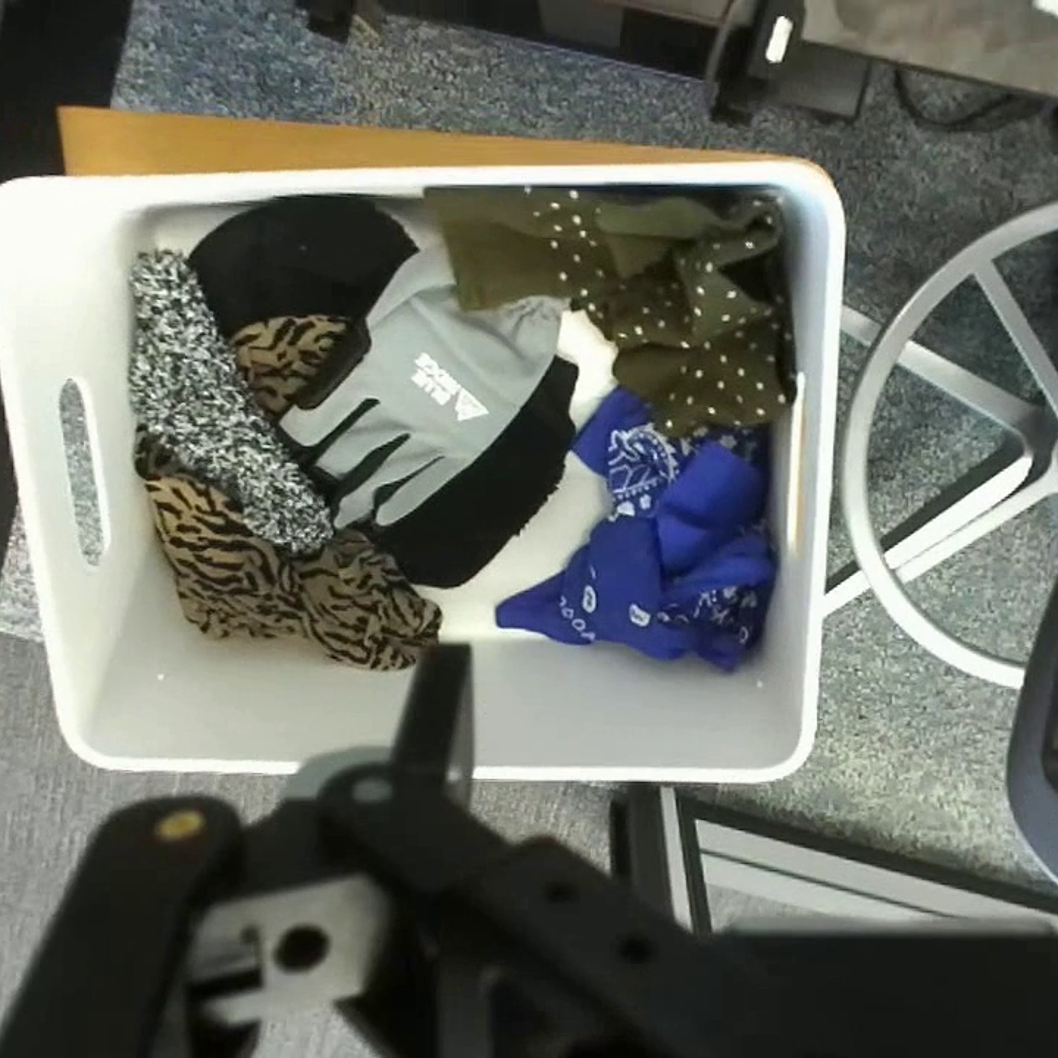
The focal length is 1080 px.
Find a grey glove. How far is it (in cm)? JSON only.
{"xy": [422, 401], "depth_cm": 59.5}
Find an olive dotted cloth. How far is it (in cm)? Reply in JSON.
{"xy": [657, 262], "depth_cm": 56.1}
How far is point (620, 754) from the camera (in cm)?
56.0
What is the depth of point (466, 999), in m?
0.10
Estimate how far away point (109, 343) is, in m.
0.59
